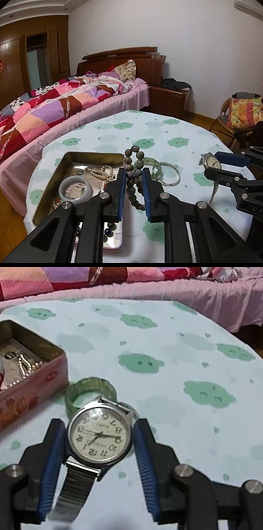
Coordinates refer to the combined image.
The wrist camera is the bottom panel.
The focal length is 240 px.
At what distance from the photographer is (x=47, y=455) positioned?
0.293 feet

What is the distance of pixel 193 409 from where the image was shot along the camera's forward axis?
28.7 cm

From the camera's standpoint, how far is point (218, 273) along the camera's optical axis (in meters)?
1.16

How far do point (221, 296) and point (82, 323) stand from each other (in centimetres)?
102.1

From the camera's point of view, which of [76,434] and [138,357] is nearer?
[76,434]

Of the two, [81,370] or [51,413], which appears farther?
[81,370]

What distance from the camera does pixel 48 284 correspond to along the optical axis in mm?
848

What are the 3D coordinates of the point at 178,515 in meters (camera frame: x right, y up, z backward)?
(0.016, -0.039, -0.073)

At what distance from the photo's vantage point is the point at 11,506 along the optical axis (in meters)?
0.06

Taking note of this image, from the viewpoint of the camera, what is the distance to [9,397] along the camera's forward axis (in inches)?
8.96

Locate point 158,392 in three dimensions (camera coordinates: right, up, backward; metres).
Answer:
(0.034, 0.007, -0.306)

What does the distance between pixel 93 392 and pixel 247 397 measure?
0.672 ft

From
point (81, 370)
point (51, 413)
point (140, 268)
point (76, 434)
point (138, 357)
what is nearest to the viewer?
point (76, 434)

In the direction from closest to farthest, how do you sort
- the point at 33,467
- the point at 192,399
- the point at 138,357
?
the point at 33,467
the point at 192,399
the point at 138,357

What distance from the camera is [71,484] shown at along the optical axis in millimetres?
117

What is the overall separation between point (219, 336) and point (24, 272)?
81.2 centimetres

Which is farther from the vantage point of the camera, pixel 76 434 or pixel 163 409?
pixel 163 409

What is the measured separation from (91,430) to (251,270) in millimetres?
1671

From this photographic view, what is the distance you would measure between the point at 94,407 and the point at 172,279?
1153 mm

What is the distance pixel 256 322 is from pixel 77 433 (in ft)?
5.23

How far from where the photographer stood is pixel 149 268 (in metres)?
1.03

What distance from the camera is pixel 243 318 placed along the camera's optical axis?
1.31 meters

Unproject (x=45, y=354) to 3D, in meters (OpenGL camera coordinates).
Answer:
(-0.118, 0.060, -0.314)
